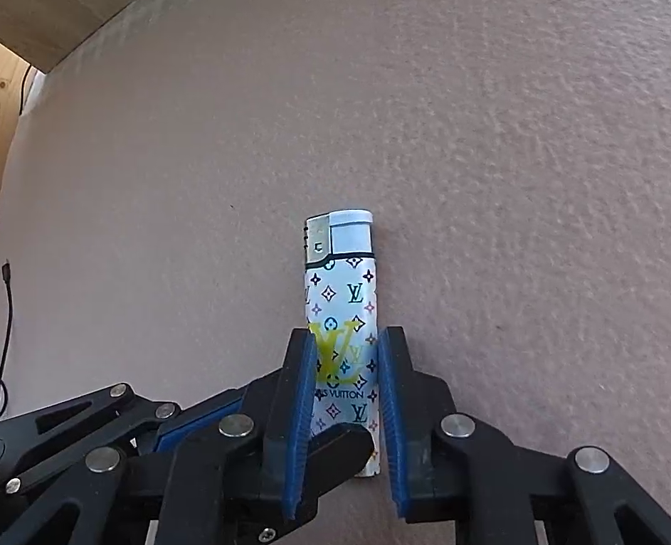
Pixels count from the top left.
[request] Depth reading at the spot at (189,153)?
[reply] 0.200 m
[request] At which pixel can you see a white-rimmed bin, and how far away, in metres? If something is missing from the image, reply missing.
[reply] missing
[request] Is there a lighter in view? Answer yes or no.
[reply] Yes
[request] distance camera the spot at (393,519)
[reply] 0.122 m
